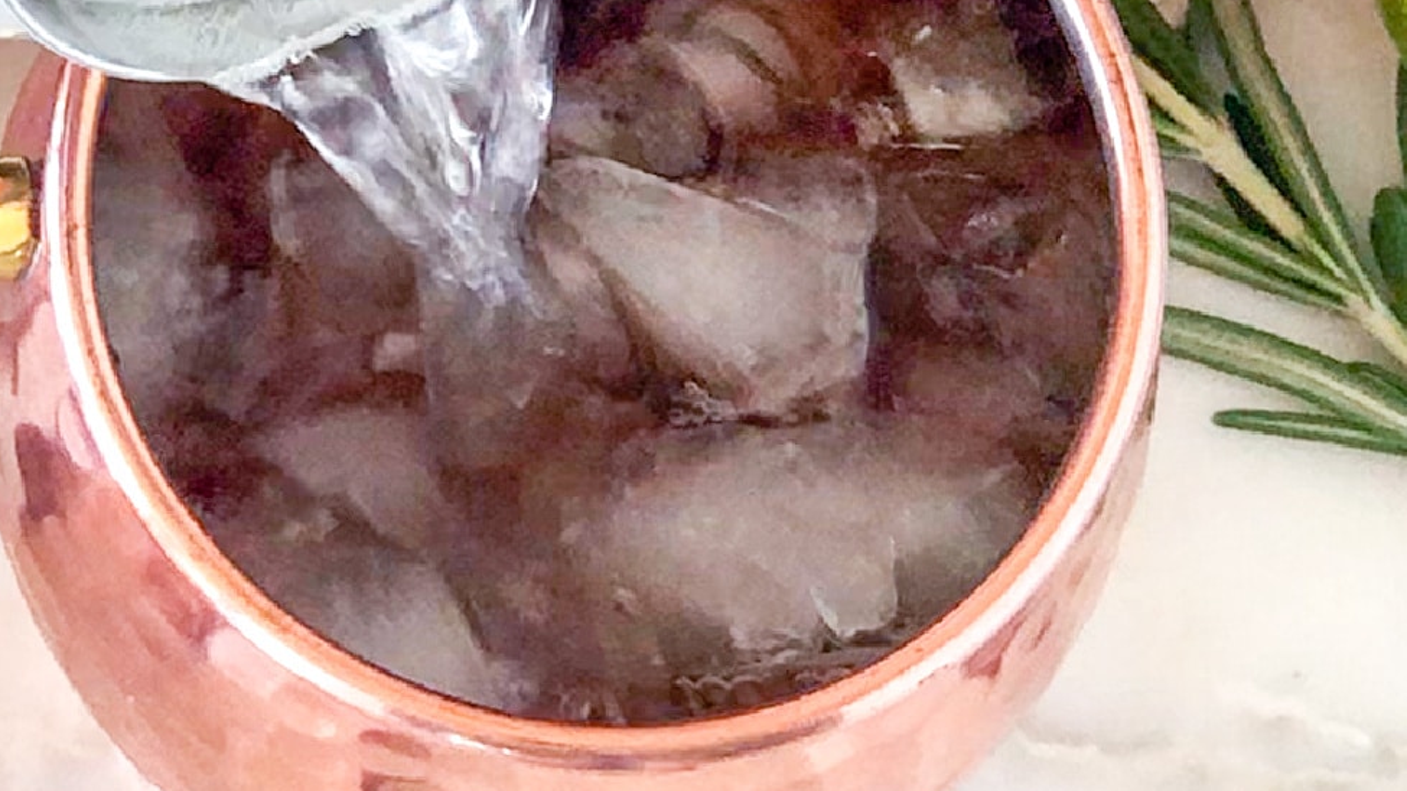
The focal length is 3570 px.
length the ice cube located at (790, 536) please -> Roughly 3.6 cm.
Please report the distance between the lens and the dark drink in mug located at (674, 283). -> Depth: 30.0 cm.
